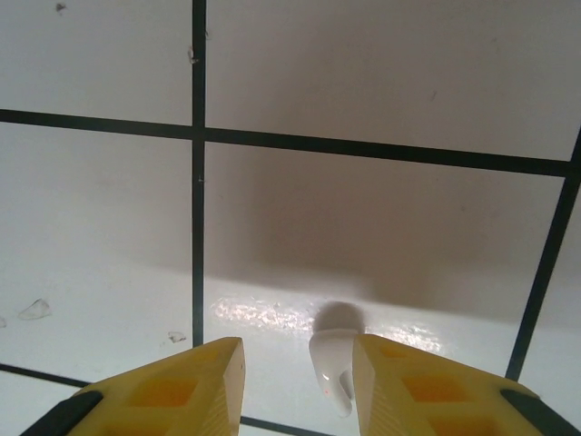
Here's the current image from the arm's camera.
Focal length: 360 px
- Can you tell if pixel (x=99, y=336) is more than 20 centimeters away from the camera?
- No
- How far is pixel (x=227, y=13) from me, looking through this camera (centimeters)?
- The depth is 9.3 centimeters.
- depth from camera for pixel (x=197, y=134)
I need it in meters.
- Its depth is about 0.104 meters.
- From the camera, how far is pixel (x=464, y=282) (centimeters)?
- Around 10.1 centimeters.
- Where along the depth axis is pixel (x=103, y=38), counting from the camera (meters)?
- The camera is 0.101 meters from pixel (x=103, y=38).
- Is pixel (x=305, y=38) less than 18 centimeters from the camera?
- Yes
